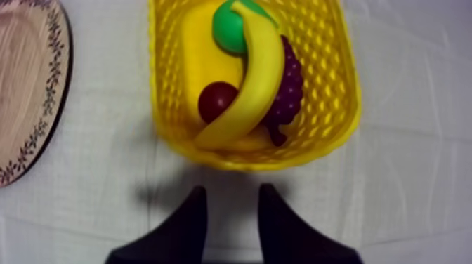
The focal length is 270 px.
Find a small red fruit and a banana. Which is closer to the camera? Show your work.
Small red fruit: at (216, 100), depth ≈ 26.7 cm
Banana: at (249, 84), depth ≈ 23.1 cm
Depths: 23.1 < 26.7
Closer to the camera: banana
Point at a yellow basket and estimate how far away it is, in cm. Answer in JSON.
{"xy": [175, 133], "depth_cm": 22.2}
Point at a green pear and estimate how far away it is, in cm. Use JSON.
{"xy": [228, 28], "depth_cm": 26.9}
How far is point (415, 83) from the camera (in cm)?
36.0
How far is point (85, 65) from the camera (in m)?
0.290
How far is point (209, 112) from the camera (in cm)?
27.0
